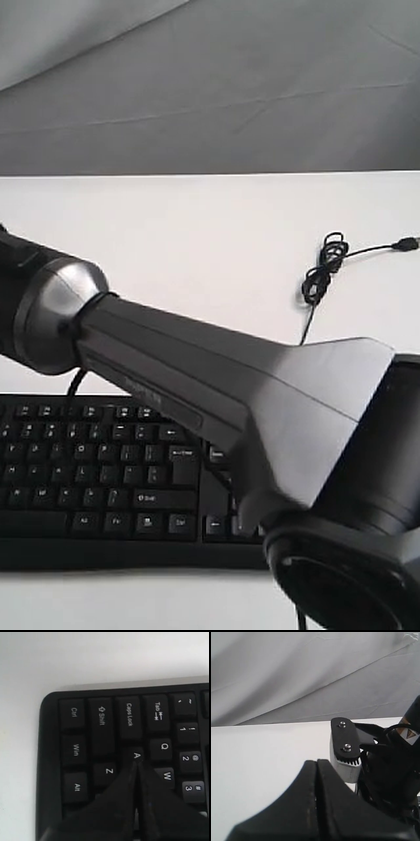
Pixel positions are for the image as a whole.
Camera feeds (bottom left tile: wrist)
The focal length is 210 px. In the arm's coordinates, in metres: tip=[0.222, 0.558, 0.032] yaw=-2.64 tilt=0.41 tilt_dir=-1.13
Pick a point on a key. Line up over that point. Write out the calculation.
Key: at (136, 755)
Spot straight below the gripper: (134, 775)
Gap right in the picture: about 0.000 m
Gap up in the picture: about 0.017 m
Picture right, in the arm's axes = (cos(yaw), sin(yaw)) = (cos(-2.64), sin(-2.64)) = (-0.877, -0.481)
Picture up, in the arm's axes = (-sin(yaw), cos(yaw)) = (0.481, -0.877)
Move = gap right * picture right + gap up * picture up = 0.000 * (-0.877, -0.481) + 0.017 * (0.481, -0.877) = (0.008, -0.015) m
Target = tip + move = (0.222, 0.558) + (0.008, -0.015) = (0.230, 0.543) m
Length of the move = sqrt(0.008^2 + (-0.015)^2) = 0.017 m
Already lined up (within 0.02 m)? 0.017 < 0.02, so yes
